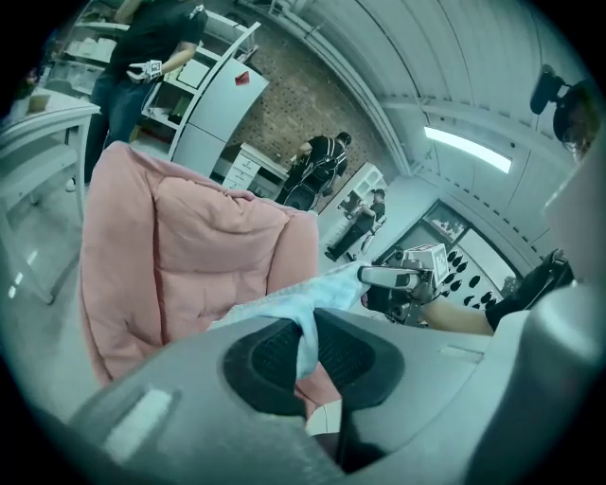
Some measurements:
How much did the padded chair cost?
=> Can't tell from the photo.
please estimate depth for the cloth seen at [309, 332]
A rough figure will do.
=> approx. 97 mm
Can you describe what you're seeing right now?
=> I see a pink cushioned chair close in front of me with a light blue cloth held near it, while several people in dark clothes stand around a workshop-like room with shelves and a brick wall.
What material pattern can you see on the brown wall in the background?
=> Brick
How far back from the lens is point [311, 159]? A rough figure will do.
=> approx. 1517 mm
